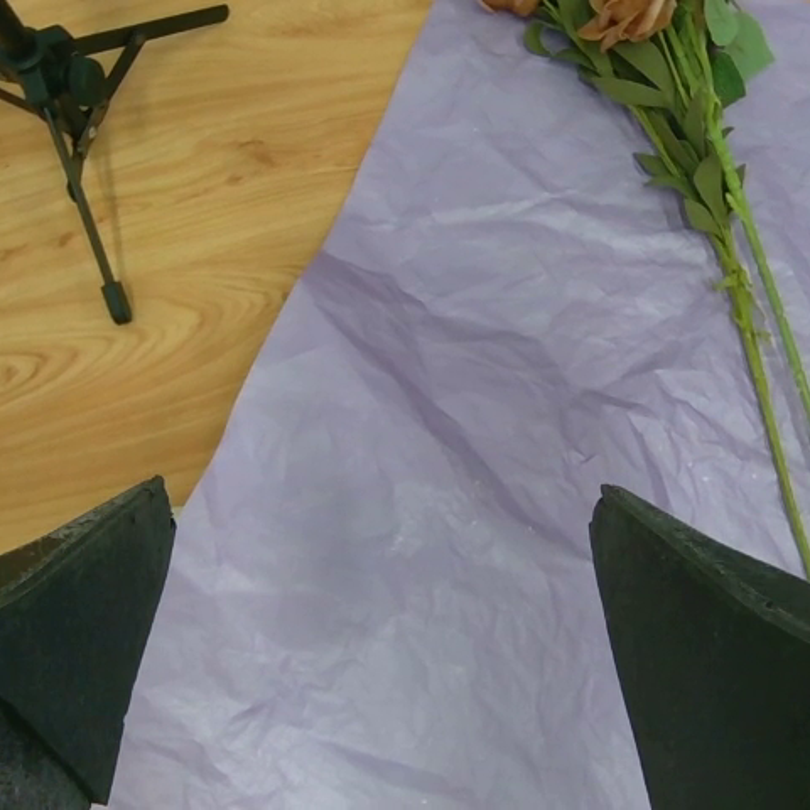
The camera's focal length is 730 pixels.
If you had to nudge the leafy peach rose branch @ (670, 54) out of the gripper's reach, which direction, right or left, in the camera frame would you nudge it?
right
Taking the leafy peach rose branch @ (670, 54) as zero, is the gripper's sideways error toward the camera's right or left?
left
